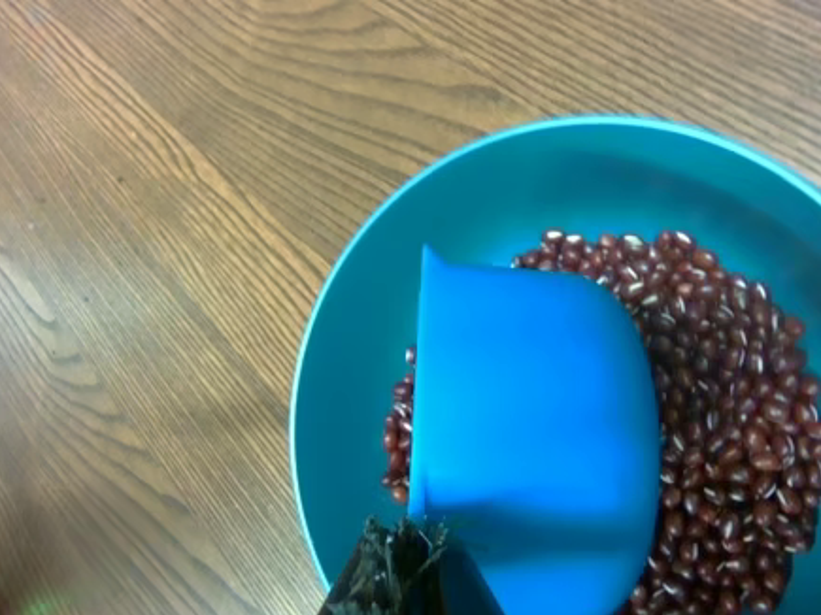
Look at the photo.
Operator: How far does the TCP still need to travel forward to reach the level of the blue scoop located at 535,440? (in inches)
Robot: 0.7
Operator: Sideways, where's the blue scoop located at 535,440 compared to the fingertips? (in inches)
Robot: right by 0.7
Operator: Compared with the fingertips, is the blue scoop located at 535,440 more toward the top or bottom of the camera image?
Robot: top
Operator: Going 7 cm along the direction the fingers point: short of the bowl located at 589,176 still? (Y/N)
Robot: Y
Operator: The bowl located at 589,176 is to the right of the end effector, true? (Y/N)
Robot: Y
